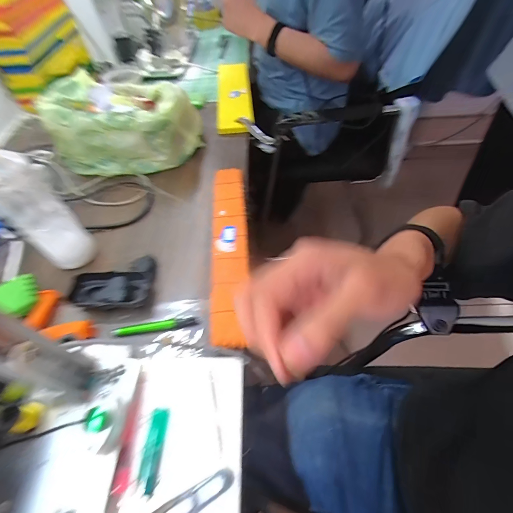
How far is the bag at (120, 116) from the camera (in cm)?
58.3
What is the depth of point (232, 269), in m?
0.46
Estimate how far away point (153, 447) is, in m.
0.30
